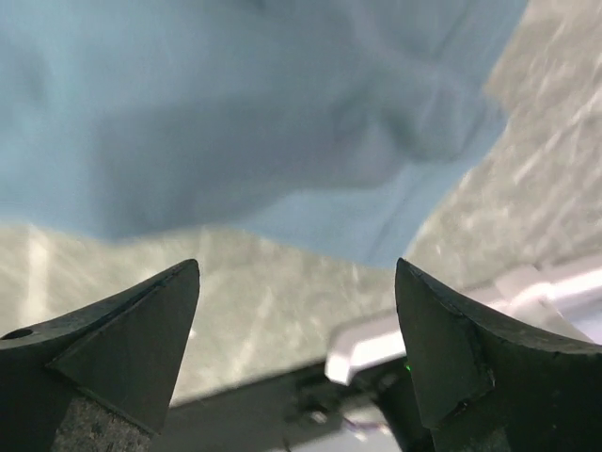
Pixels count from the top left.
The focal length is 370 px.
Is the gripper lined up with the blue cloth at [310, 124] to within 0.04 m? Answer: Yep
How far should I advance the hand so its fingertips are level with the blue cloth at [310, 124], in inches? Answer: About 2.9 in
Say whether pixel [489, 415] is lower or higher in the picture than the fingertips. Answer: Lower
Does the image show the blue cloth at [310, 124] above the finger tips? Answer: Yep
